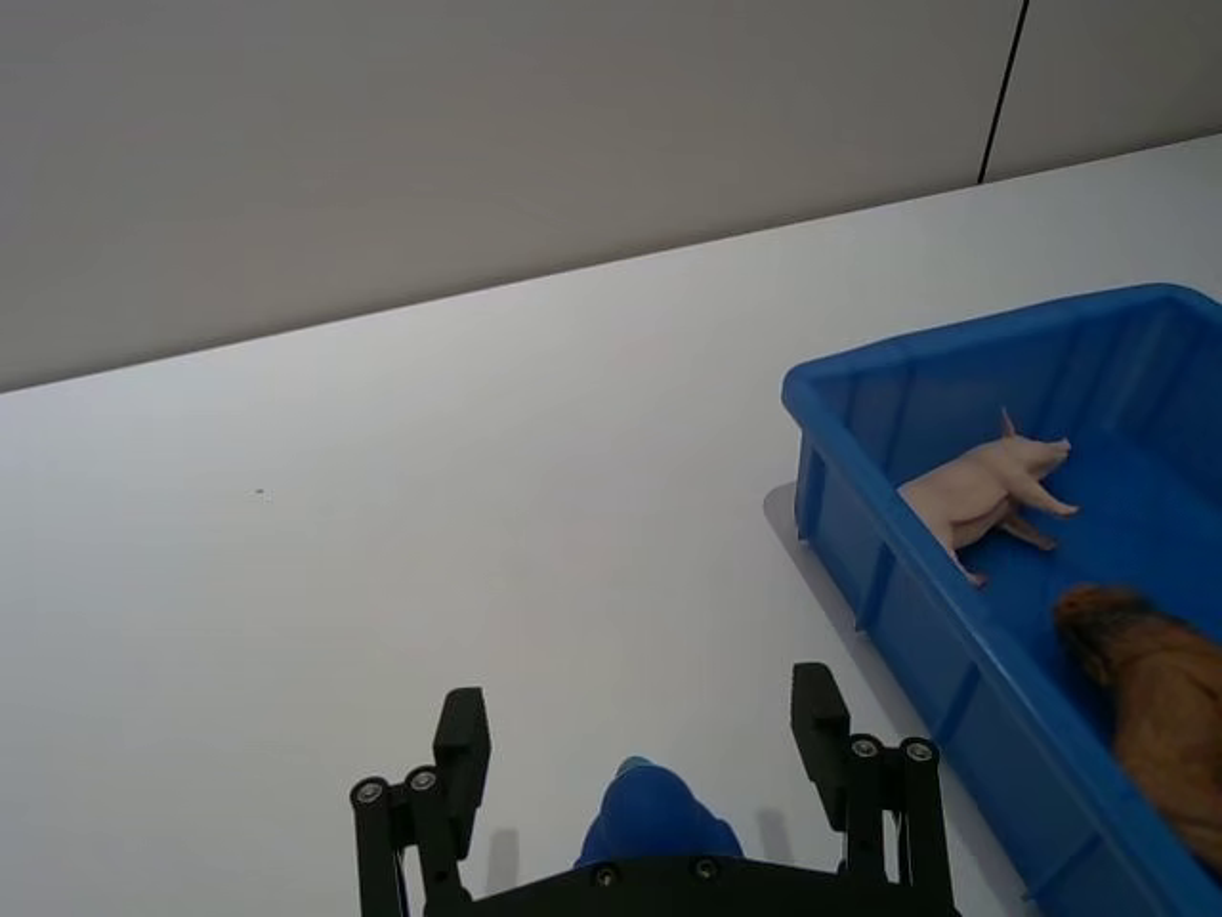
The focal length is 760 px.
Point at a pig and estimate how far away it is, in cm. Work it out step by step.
Position in the image: (986, 493)
Endpoints: (971, 450), (1038, 547)
Size in the image = sqrt((1038 - 971)^2 + (547 - 450)^2) = 118 px
Physical size ≈ 4.5 cm
Distance = focal length * physical size / size in the image = 760 * 4.5 / 118 = 29.0 cm
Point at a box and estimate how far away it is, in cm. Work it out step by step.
Position in the image: (898, 574)
Endpoints: (1002, 314), (1002, 845)
Size in the image = 845 - 314 = 531 px
Physical size ≈ 17.9 cm
Distance = focal length * physical size / size in the image = 760 * 17.9 / 531 = 25.6 cm
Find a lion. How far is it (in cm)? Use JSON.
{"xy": [1156, 707], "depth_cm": 21.1}
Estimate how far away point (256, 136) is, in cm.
36.8
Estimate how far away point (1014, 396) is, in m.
0.292
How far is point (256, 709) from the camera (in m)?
0.252
